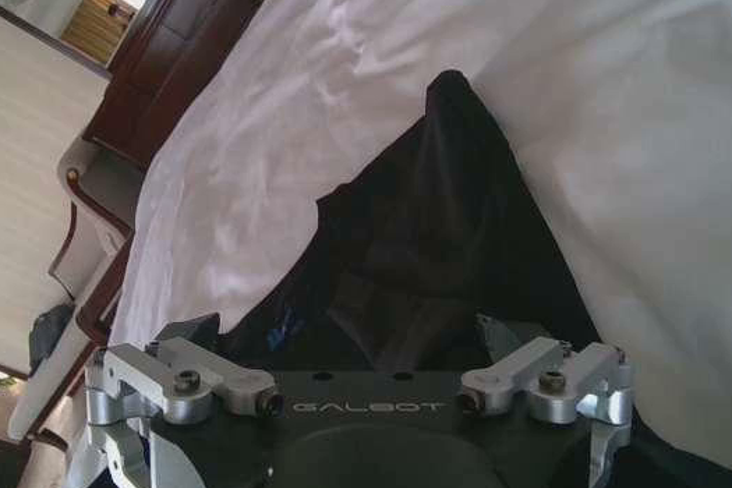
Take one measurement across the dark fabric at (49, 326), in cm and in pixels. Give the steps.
Physical size ≈ 41.7 cm
Edges: (29, 362), (61, 305)
Apparent size = √((61 − 29)² + (362 − 305)²) = 65 px
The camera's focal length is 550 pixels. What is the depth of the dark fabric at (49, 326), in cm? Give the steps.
Depth = focal length × physical size ÷ apparent size = 550 × 41.7 ÷ 65 = 352.8 cm
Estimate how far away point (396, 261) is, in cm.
34.9
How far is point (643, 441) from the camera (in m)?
0.183
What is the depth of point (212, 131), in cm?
102.5
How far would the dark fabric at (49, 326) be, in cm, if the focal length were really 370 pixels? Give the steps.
Depth = focal length × physical size ÷ apparent size = 370 × 41.7 ÷ 65 = 237.4 cm
